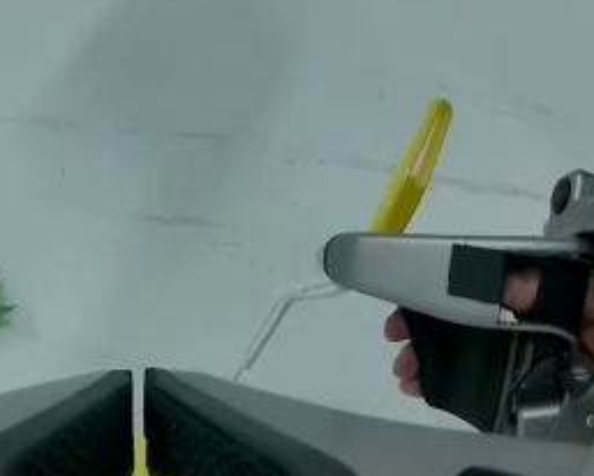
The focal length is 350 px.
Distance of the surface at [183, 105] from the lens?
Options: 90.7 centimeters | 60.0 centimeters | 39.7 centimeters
39.7 centimeters
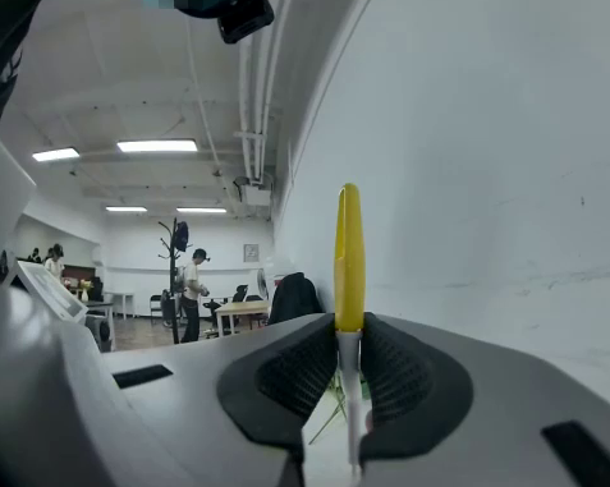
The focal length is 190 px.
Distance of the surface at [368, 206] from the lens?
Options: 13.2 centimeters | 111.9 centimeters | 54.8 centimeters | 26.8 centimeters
54.8 centimeters
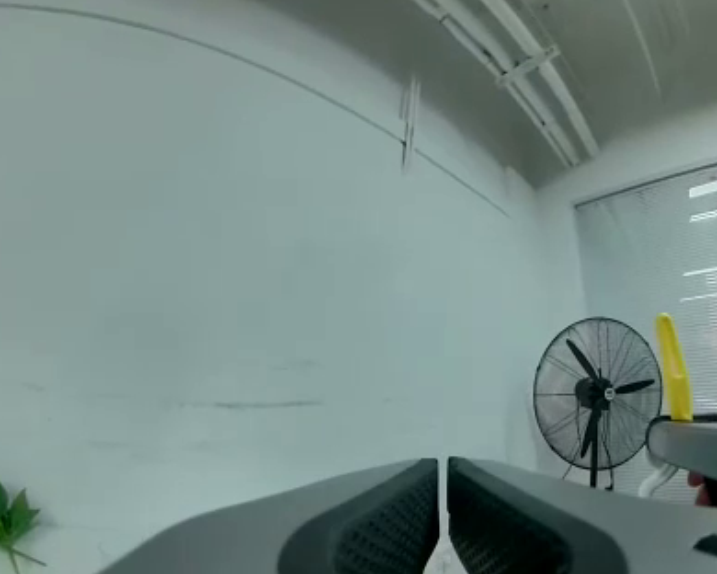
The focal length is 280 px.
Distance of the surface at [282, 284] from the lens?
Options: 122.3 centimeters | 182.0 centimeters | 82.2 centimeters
82.2 centimeters
